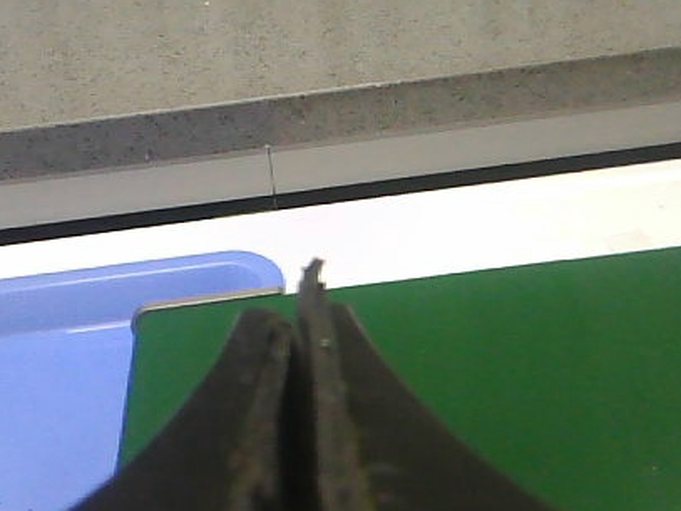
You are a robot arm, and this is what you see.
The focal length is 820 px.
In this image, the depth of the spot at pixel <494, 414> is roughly 36.3cm.
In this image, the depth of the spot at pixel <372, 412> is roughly 8.7cm.
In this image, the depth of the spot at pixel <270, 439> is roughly 8.9cm.
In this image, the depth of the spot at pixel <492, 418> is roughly 36.2cm.
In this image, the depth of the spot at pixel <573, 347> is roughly 38.8cm.
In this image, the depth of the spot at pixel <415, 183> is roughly 61.7cm.
